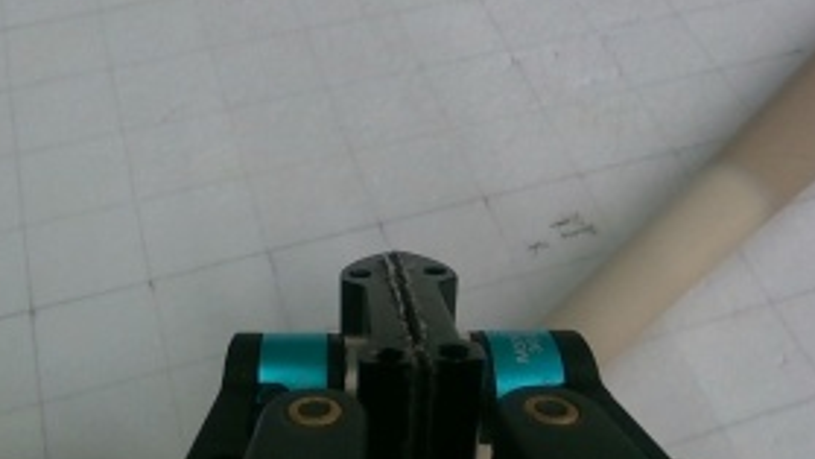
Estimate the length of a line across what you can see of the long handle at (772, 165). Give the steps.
Real size: about 1.7 cm
Endpoints: (740, 132), (797, 191)
Size in the image = sqrt((797 - 740)^2 + (191 - 132)^2) = 82 px
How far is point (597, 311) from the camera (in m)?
0.123
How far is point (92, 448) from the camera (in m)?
0.113
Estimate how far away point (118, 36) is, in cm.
15.6
